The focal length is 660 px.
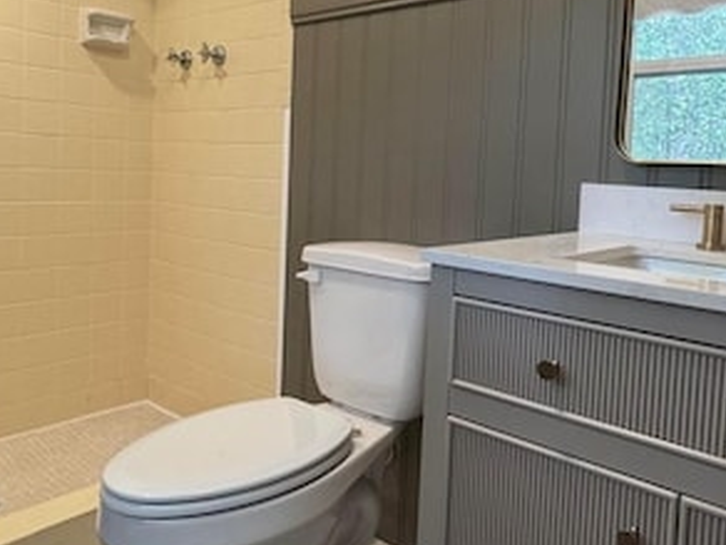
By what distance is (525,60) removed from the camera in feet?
4.55

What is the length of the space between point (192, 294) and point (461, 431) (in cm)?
170

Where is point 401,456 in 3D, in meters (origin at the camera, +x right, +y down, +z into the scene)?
(0.11, 0.46, 1.76)

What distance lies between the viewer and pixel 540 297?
88 centimetres

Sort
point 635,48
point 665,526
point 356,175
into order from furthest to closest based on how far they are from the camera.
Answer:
point 356,175 > point 635,48 > point 665,526

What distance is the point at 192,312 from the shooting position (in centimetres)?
252

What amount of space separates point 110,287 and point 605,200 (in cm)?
197

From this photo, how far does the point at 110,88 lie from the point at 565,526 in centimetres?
226

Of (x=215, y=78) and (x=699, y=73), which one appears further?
(x=215, y=78)

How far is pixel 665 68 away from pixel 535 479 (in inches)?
31.4

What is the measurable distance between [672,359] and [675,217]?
0.54 meters

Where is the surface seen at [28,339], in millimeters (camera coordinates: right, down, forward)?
(-1130, 210, 2499)

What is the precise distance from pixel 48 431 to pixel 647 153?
2.25m

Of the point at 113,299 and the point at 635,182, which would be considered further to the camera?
the point at 113,299

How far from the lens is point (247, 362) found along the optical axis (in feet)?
7.51

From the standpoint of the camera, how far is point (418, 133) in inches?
63.4

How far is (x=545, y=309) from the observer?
873mm

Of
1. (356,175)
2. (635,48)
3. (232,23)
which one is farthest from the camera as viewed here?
(232,23)

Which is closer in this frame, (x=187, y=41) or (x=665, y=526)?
(x=665, y=526)

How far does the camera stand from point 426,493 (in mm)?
1048

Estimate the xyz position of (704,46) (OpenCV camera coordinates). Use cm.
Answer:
(64, -42, 112)

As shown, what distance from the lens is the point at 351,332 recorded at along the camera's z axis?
1.45 metres

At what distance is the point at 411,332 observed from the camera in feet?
4.48
